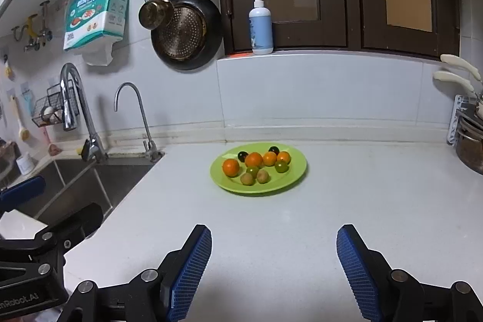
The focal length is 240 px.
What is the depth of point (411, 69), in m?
0.541
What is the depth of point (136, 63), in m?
0.612
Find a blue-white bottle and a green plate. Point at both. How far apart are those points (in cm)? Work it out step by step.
Blue-white bottle: pixel (261, 25), depth ~ 54.3 cm
Green plate: pixel (297, 167), depth ~ 52.0 cm
Difference across the image ~ 37.9 cm
Depth difference = 54.3 - 52.0 = 2.3 cm
Total distance = sqrt(difference across the image**2 + depth difference**2) = sqrt(37.9**2 + 2.3**2) = 38.0 cm
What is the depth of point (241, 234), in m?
0.376
